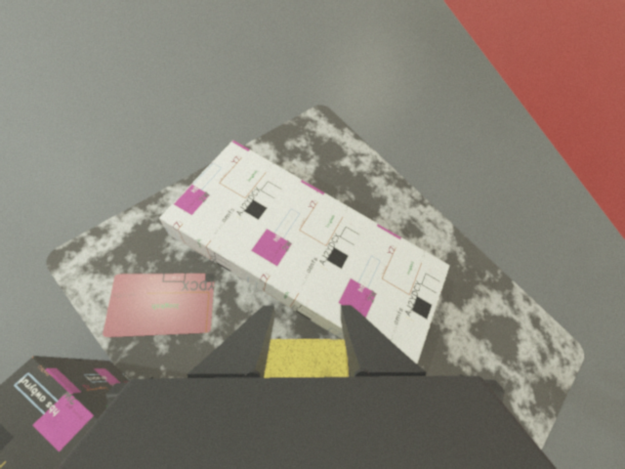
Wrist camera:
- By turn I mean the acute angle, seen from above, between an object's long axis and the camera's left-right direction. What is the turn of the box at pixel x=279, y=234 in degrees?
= 29
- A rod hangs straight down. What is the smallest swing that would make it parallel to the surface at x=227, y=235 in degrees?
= 90
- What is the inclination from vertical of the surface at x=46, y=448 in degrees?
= 90
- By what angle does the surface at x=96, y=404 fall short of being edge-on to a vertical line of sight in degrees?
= 0
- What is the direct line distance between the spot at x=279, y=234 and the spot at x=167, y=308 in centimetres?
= 11.9
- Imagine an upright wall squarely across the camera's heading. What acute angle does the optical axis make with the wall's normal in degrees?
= 63
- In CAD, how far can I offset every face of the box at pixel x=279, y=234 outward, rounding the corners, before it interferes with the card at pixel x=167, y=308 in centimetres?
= 1.0
